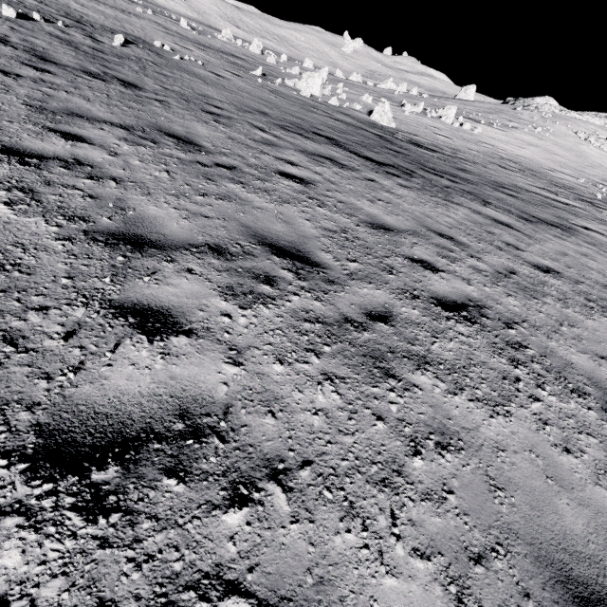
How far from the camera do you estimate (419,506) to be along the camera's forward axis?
195 centimetres

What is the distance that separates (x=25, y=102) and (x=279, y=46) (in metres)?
84.8

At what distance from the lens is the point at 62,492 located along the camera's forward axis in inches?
58.3

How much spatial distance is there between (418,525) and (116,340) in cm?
236

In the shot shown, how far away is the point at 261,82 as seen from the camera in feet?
57.3

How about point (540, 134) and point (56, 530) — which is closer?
point (56, 530)

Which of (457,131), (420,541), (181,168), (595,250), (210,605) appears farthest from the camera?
(457,131)

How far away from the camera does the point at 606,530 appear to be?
2223 millimetres

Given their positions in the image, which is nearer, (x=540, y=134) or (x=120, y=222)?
(x=120, y=222)

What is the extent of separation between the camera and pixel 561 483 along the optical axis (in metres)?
2.43

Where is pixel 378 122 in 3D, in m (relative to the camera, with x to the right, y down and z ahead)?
(4.96, -11.88, 19.95)

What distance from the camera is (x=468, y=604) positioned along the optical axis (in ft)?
5.35

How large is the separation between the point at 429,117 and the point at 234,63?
64.2ft

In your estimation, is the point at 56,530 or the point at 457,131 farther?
the point at 457,131

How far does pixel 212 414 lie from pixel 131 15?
112 ft

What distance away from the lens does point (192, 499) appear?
5.31ft

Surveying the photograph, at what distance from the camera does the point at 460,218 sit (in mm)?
7895

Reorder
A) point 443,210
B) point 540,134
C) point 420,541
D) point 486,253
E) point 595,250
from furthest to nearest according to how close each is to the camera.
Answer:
point 540,134 > point 595,250 > point 443,210 > point 486,253 > point 420,541

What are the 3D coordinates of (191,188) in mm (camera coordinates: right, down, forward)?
(-1656, -1698, 4473)

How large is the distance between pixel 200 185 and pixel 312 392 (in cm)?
376

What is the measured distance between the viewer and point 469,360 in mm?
3301

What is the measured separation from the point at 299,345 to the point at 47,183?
11.3 feet

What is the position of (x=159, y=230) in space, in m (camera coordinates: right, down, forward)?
(-1.61, -0.81, 3.41)
